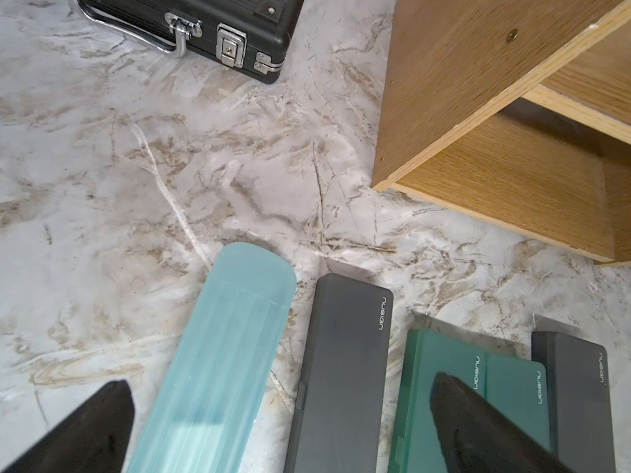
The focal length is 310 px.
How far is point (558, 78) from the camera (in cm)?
18.3
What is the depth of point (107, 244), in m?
0.263
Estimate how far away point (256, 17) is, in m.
0.280
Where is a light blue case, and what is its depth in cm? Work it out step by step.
Location: (196, 433)
Opposite edges: (174, 358), (262, 394)
Span in the image = sqrt((262 - 174)**2 + (394 - 358)**2) = 95 px
True span ~ 7.5 cm
Depth = focal length * true span / span in the image = 310 * 7.5 / 95 = 24.5 cm
